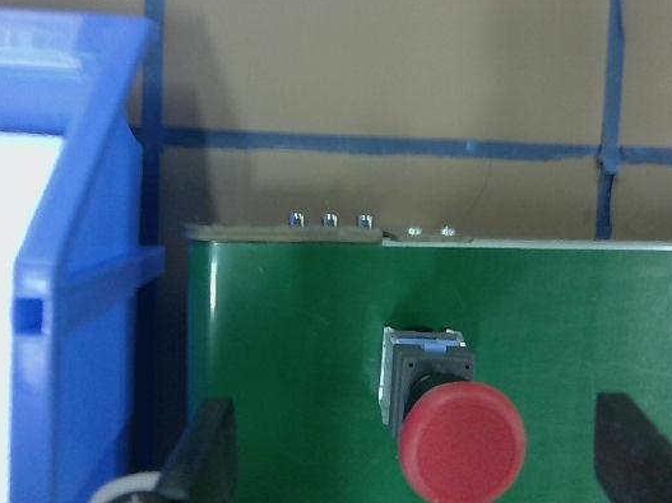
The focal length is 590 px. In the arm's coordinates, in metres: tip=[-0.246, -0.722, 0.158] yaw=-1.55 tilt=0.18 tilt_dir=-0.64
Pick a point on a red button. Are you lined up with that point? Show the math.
Red button: pixel (460, 451)
Where the gripper would land: (373, 346)
Gap right in the picture ~ 0.021 m
Gap up in the picture ~ -0.021 m
Picture right, in the arm's axes = (cos(yaw), sin(yaw)) = (cos(-1.55), sin(-1.55)) = (0.021, -1.000)
Picture up, in the arm's axes = (-sin(yaw), cos(yaw)) = (1.000, 0.021)
Move = gap right * picture right + gap up * picture up = 0.021 * (0.021, -1.000) + (-0.021) * (1.000, 0.021) = (-0.021, -0.021) m
Goal = tip + move = (-0.246, -0.722) + (-0.021, -0.021) = (-0.267, -0.743) m
Length of the move = sqrt((-0.021)**2 + (-0.021)**2) = 0.030 m
Lined up (within 0.02 m)? 0.030 >= 0.02, so no
